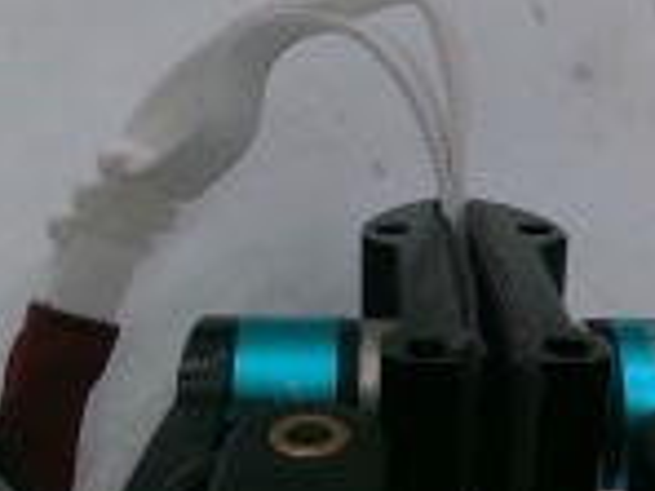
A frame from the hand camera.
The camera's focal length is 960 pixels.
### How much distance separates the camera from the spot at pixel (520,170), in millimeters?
Looks like 155 mm.

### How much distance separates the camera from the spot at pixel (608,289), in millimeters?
Looks like 149 mm.

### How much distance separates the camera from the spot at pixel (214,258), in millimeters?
Looks like 156 mm.

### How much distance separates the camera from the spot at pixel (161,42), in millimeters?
Looks like 167 mm.

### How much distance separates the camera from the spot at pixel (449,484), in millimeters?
Looks like 82 mm.

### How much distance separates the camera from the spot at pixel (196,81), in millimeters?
Looks like 161 mm.

